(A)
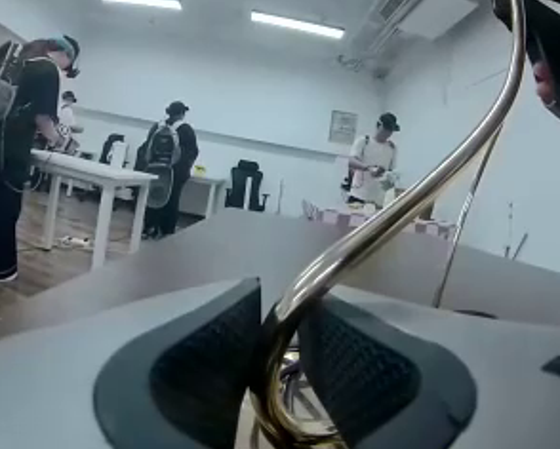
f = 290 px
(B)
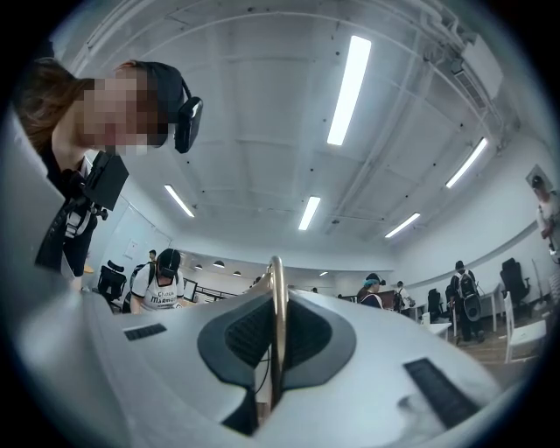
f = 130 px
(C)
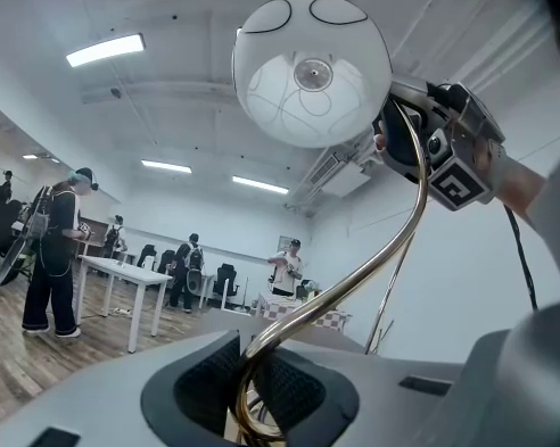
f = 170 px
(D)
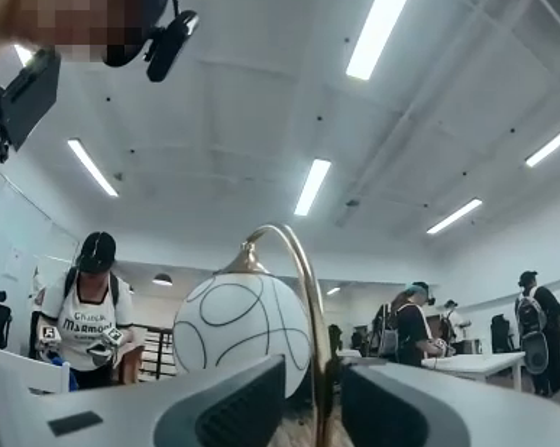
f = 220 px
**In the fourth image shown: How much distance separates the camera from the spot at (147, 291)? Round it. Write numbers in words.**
Six hundred forty-three centimetres.

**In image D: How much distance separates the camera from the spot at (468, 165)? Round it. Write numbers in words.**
Two hundred sixty-eight centimetres.

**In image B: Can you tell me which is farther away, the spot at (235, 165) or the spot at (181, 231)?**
The spot at (181, 231).

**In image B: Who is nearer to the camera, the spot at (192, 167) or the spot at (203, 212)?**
The spot at (192, 167).

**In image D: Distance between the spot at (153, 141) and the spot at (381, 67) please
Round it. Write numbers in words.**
Three hundred forty-four centimetres.

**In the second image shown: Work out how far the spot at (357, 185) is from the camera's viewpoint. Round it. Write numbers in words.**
Two hundred sixty-two centimetres.

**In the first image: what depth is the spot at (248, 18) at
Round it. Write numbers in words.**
Three hundred fifty-eight centimetres.

